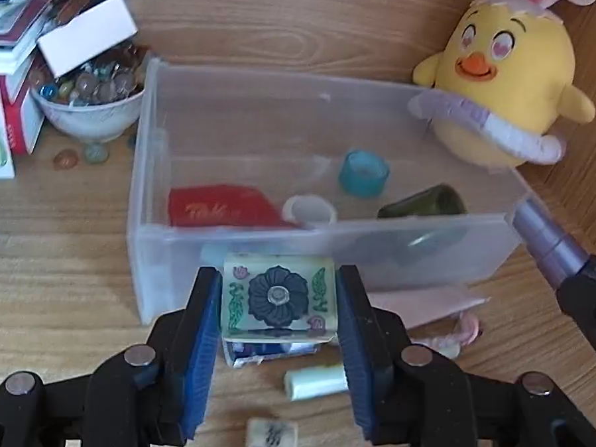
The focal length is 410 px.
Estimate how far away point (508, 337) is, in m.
0.237
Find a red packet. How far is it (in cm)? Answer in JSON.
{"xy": [217, 204], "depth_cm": 21.3}
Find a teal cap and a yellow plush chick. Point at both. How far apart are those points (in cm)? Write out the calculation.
Teal cap: at (364, 172), depth ≈ 32.2 cm
Yellow plush chick: at (511, 73), depth ≈ 31.3 cm
Difference in the image plane ≈ 16.5 cm
Depth difference = 32.2 − 31.3 = 0.9 cm
Distance = √(difference in the image plane² + depth difference²) = √(16.5² + 0.9²) = 16.5 cm
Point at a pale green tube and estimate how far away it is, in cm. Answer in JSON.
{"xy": [317, 380], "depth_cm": 18.6}
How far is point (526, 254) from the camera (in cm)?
30.5
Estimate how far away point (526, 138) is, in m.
0.302
